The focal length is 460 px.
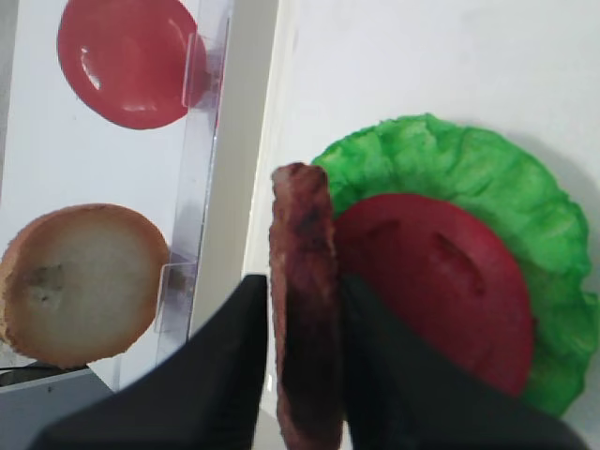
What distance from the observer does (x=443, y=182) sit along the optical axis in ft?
0.505

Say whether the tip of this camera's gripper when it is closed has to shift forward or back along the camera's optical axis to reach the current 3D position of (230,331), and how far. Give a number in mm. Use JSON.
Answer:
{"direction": "back", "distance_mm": 35}

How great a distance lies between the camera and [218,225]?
0.817ft

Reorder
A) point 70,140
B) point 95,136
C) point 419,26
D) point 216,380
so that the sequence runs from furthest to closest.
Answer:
point 70,140 > point 95,136 > point 419,26 > point 216,380

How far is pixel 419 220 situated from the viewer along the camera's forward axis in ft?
0.490

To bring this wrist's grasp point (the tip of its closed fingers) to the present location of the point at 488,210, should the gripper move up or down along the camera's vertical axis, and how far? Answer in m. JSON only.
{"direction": "up", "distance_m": 0.025}

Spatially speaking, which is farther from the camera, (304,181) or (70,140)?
(70,140)

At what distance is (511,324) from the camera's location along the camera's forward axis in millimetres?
131

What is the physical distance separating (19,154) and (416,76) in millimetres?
507

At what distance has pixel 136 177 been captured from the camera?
354 mm

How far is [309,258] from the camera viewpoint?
0.106 meters

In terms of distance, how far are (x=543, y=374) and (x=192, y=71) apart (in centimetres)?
21.5

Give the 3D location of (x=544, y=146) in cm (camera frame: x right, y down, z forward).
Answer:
(8.1, -2.1, 15.4)

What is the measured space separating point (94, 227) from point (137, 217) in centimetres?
2.7

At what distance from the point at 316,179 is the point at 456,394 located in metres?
0.068

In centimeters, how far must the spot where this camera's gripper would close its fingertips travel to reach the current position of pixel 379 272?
4.5

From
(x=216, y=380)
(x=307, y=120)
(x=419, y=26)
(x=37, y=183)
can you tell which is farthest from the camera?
(x=37, y=183)

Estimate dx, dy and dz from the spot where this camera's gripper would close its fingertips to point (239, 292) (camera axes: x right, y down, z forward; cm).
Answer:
(-1.4, -0.6, -1.7)

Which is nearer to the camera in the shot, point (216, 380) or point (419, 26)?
point (216, 380)

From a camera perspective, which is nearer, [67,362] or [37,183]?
[67,362]

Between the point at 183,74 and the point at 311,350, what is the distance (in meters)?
0.203

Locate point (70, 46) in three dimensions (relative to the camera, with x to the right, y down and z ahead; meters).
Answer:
(-0.115, -0.081, 0.228)

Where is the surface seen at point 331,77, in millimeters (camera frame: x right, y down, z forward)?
(14, -63, 218)

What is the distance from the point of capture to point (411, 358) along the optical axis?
0.256 ft

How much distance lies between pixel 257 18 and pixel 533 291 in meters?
0.185

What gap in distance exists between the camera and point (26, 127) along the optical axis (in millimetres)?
516

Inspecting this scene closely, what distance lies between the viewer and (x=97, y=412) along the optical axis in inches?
2.39
